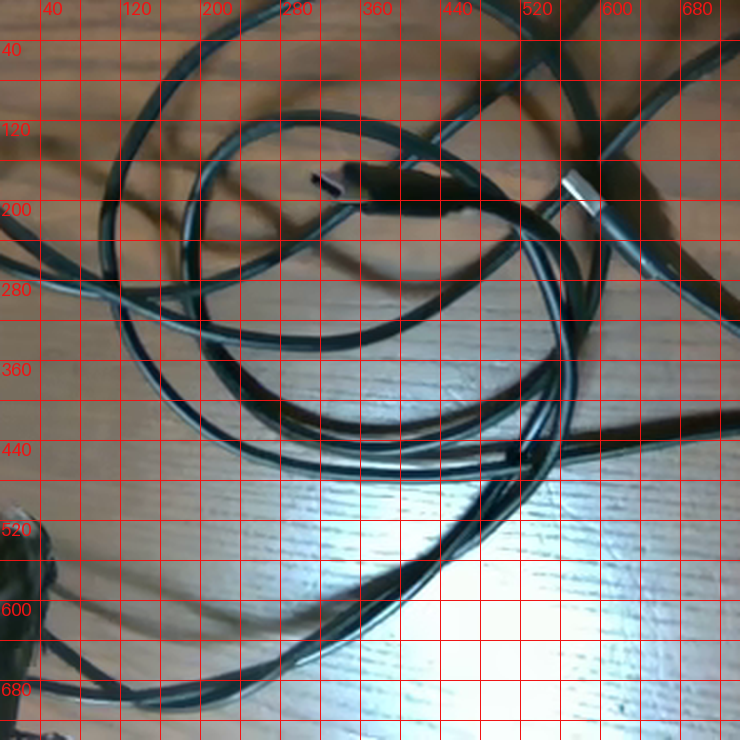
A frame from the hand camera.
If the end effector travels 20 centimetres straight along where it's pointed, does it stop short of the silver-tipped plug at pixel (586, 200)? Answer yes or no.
no
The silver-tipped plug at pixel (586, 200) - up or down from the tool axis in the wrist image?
up
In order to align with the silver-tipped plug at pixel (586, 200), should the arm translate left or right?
right
